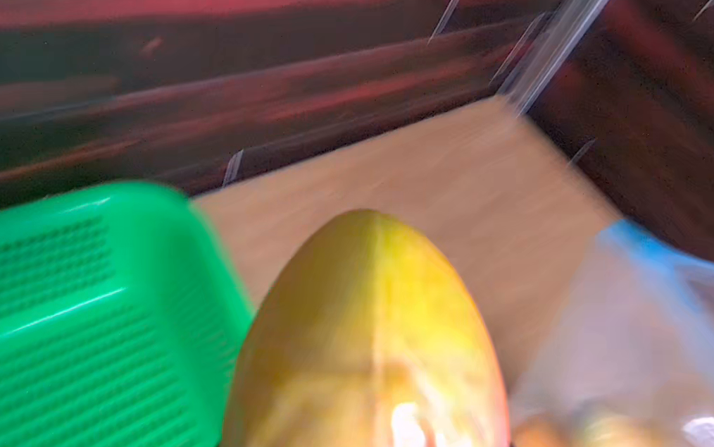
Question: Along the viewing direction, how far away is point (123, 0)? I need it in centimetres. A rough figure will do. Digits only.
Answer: 26

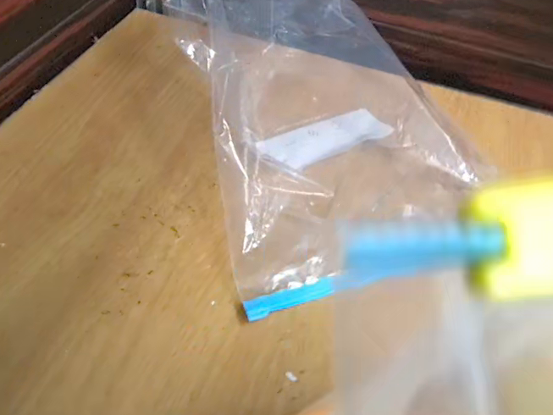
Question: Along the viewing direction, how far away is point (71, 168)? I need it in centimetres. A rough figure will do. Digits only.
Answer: 47

